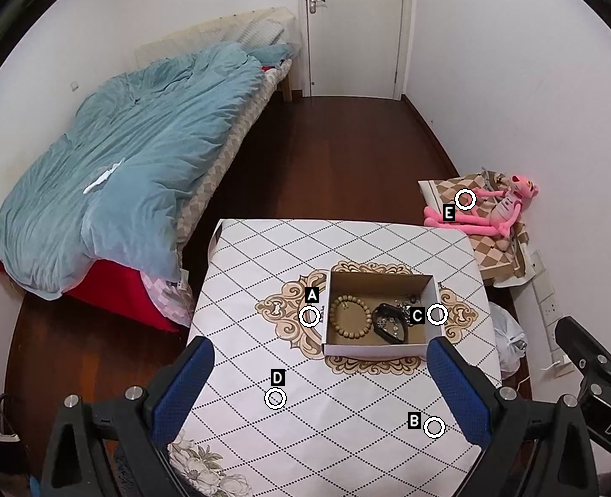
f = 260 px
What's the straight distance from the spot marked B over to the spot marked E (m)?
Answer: 0.876
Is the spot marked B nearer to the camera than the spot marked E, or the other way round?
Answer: spot marked B
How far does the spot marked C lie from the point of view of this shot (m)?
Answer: 0.352
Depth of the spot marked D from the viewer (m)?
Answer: 0.354
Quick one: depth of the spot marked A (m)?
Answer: 0.439
